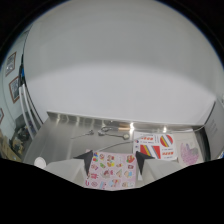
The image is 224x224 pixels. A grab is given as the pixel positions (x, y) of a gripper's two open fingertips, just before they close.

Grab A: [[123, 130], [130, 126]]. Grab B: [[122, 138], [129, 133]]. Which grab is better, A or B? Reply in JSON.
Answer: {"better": "B", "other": "misses"}

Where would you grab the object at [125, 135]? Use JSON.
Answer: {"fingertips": [[120, 135], [131, 137]]}

